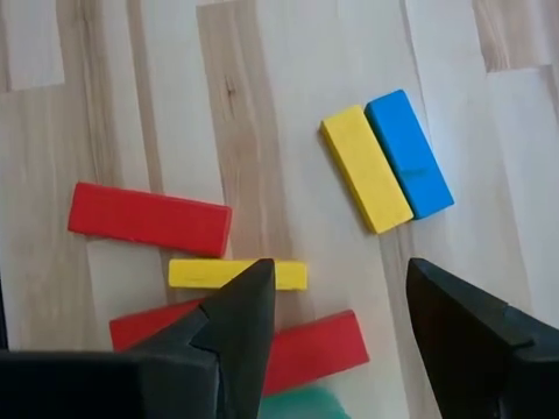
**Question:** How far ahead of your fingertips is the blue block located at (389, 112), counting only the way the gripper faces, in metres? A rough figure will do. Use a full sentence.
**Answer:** Along where the gripper points, the separation between its tips and the blue block located at (389, 112) is 0.13 m.

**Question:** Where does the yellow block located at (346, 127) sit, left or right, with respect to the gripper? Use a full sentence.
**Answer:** The yellow block located at (346, 127) is positioned to the gripper's right.

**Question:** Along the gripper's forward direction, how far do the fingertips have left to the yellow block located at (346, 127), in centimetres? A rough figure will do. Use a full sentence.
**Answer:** Along the gripper's pointing direction, the yellow block located at (346, 127) lies ahead of the fingertips by 13 cm.

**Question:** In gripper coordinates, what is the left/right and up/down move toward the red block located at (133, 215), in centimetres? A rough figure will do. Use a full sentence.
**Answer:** In the end effector's frame, pointing the fingers straight at the red block located at (133, 215) calls for a shift of 11 cm to the left and 2 cm down.

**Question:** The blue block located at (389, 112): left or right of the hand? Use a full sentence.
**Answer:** To bring the tool in line with the blue block located at (389, 112), nudge it right.

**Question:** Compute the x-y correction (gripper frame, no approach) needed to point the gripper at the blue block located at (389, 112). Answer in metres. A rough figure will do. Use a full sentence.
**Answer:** Aligning the claw with the blue block located at (389, 112) in the end effector's frame takes 0.04 m to the right and 0.03 m up.

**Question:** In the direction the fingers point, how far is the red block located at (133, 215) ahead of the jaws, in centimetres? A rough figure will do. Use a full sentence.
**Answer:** Counting only the direction the gripper points, the red block located at (133, 215) is ahead of the jaw tips by 10 cm.

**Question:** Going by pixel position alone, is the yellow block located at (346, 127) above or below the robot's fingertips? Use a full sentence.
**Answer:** In the picture, the yellow block located at (346, 127) is above the robot's fingertips.

